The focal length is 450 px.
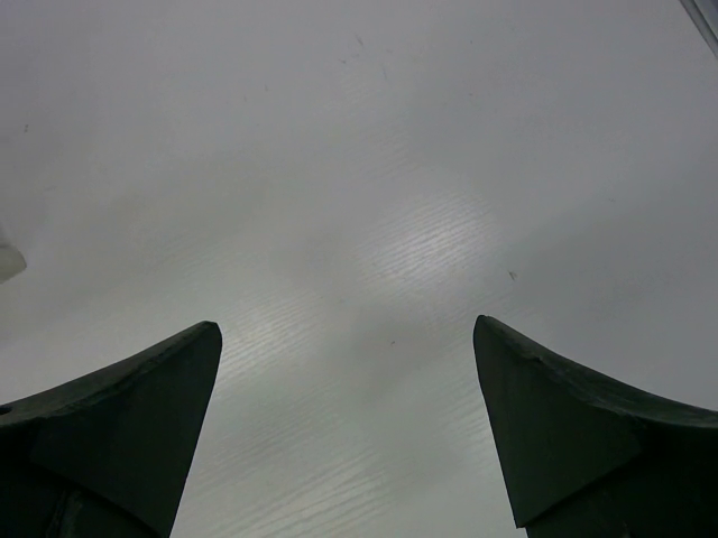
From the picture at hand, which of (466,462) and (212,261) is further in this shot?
(212,261)

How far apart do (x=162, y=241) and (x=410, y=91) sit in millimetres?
203

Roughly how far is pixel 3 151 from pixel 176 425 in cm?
32.6

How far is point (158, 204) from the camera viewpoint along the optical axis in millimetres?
313

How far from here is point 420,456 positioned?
0.288 m

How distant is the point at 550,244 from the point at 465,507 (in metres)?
0.180

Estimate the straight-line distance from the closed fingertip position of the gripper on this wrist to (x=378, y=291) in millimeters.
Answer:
150

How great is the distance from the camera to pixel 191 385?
0.406 feet

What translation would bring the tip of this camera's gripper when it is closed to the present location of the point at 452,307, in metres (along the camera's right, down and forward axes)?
(0.066, 0.004, 0.145)

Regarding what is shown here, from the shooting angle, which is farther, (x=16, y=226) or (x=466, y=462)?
(x=16, y=226)

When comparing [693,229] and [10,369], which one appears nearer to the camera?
[693,229]

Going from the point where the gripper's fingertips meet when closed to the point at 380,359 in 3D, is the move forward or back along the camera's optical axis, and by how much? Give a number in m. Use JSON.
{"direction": "forward", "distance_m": 0.146}

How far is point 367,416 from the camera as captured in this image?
11.52 inches

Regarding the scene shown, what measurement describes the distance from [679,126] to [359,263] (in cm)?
23.5

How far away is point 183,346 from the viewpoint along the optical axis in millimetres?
120

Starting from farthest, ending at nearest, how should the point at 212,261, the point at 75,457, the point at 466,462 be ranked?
the point at 212,261
the point at 466,462
the point at 75,457

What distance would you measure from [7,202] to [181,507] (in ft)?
0.825

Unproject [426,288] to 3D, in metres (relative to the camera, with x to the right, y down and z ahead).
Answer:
(0.044, 0.011, 0.297)

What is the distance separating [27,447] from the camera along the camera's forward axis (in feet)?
0.212

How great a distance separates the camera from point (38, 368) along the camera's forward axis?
30.9cm

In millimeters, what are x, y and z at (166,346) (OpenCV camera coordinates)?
(-51, 20, 115)

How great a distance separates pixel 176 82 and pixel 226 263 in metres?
0.139

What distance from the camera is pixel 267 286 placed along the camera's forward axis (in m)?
0.303

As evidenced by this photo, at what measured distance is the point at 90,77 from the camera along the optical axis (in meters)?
0.324

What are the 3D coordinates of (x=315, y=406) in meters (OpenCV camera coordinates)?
(-0.030, 0.089, 0.295)

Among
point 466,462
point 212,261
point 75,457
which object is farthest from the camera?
point 212,261

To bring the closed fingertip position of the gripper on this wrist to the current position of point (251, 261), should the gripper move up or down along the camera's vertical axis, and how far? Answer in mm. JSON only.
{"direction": "up", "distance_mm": 26}
